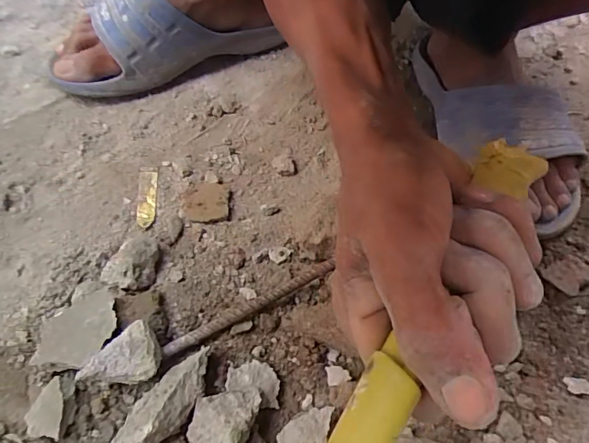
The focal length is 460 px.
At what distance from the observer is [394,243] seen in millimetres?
165

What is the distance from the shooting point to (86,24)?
448 mm

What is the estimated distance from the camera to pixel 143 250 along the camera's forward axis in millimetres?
327

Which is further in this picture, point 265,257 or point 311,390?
point 265,257

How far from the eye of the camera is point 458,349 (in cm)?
15.2

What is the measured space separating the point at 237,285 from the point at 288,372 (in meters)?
0.073

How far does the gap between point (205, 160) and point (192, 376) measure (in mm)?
195

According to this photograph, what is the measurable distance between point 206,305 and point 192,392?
0.065 metres

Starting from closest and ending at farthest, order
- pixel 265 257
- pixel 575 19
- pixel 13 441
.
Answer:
pixel 13 441
pixel 265 257
pixel 575 19

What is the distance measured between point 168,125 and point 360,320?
0.316 m

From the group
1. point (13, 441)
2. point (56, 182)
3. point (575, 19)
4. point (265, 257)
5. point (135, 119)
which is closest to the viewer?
point (13, 441)

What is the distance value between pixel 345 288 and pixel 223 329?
141 millimetres

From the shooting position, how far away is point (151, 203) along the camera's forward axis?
1.229 ft

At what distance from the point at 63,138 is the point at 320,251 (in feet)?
0.846

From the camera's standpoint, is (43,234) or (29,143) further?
(29,143)

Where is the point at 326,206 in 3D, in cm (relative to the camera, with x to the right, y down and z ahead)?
(2.5, -1.1, 34.9)

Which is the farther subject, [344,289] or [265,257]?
[265,257]

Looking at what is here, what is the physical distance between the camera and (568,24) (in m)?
0.603

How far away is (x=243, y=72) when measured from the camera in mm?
487

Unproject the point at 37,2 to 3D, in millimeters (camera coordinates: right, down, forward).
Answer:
(-299, -254, 536)

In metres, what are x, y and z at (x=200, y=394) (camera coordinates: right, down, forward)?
(-0.056, 0.102, 0.272)

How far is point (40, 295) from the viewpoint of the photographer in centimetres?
32.1

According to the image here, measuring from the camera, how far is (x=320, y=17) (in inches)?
11.43
